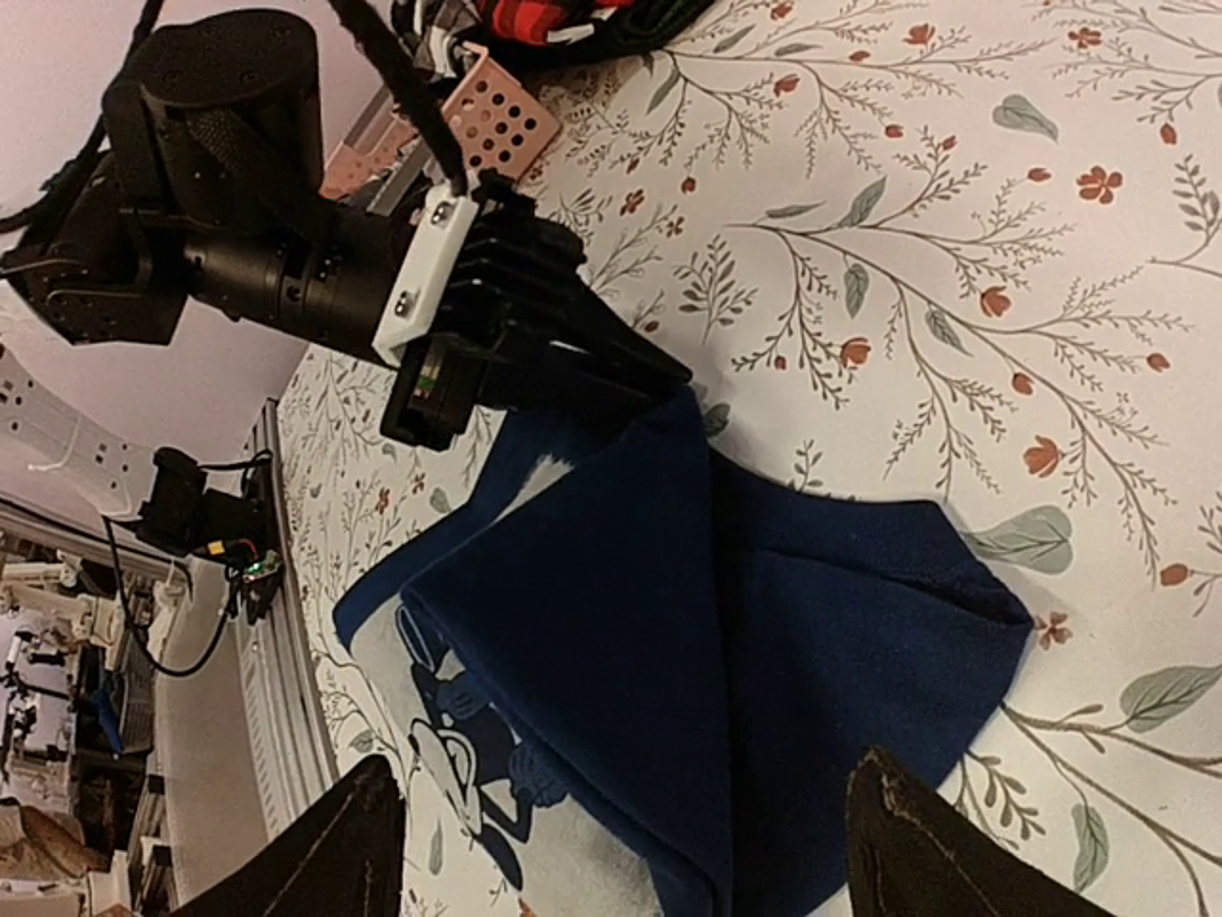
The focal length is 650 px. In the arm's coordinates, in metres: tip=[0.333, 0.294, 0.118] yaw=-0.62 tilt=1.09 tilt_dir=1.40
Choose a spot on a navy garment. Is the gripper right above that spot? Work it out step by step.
Navy garment: at (697, 639)
Where the gripper would land: (865, 761)
Error right in the image ≈ -0.035 m
Error up in the image ≈ 0.041 m
Image right, in the arm's axes = (cos(yaw), sin(yaw)) = (cos(-0.62), sin(-0.62)) = (0.814, -0.581)
Image up, in the arm's axes = (-sin(yaw), cos(yaw)) = (0.581, 0.814)
Move = error right × image right + error up × image up = -0.035 × (0.814, -0.581) + 0.041 × (0.581, 0.814) = (-0.005, 0.054) m
Target = tip + move = (0.333, 0.294) + (-0.005, 0.054) = (0.328, 0.348) m
Distance to move = √((-0.005)² + 0.054²) = 0.054 m
Lined up (within 0.02 m)? 0.054 ≥ 0.02, so no
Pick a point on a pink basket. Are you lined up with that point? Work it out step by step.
Pink basket: at (503, 128)
Where the gripper would land: (865, 761)
Error right in the image ≈ -0.150 m
Error up in the image ≈ 0.396 m
Image right, in the arm's axes = (cos(yaw), sin(yaw)) = (cos(-0.62), sin(-0.62)) = (0.814, -0.581)
Image up, in the arm's axes = (-sin(yaw), cos(yaw)) = (0.581, 0.814)
Move = error right × image right + error up × image up = -0.150 × (0.814, -0.581) + 0.396 × (0.581, 0.814) = (0.108, 0.409) m
Target = tip + move = (0.333, 0.294) + (0.108, 0.409) = (0.441, 0.703) m
Distance to move = √(0.108² + 0.409²) = 0.423 m
Lined up (within 0.02 m)? 0.423 ≥ 0.02, so no
